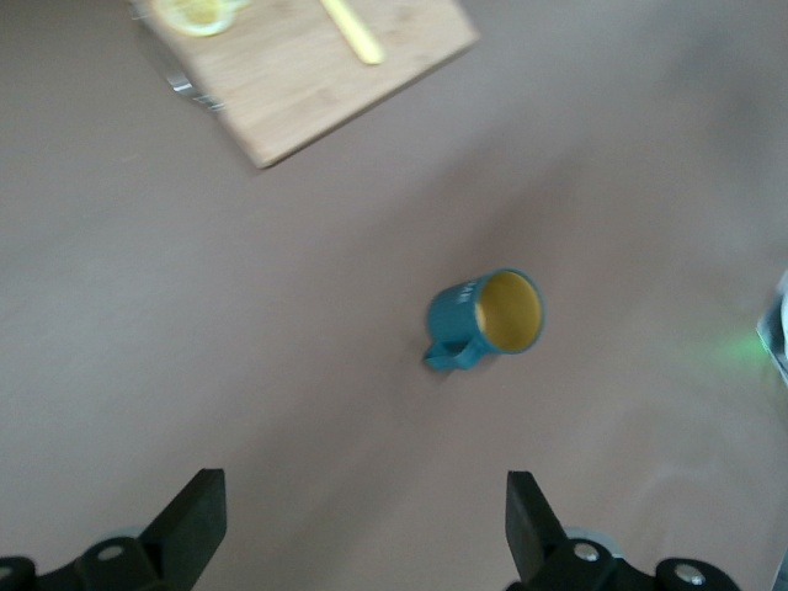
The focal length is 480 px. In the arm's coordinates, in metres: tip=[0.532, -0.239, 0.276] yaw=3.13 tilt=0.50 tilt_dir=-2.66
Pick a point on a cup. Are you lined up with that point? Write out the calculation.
Cup: pixel (490, 314)
Where the gripper would land: (245, 415)
Error right in the image ≈ 0.237 m
Error up in the image ≈ 0.094 m
Image right, in the arm's axes = (cos(yaw), sin(yaw)) = (cos(3.13), sin(3.13)) = (-1.000, 0.012)
Image up, in the arm's axes = (-sin(yaw), cos(yaw)) = (-0.012, -1.000)
Move = error right × image right + error up × image up = 0.237 × (-1.000, 0.012) + 0.094 × (-0.012, -1.000) = (-0.238, -0.091) m
New position = tip + move = (0.532, -0.239) + (-0.238, -0.091) = (0.294, -0.330) m
Length of the move = √((-0.238)² + (-0.091)²) = 0.255 m
Lined up (within 0.02 m)? 0.255 ≥ 0.02, so no
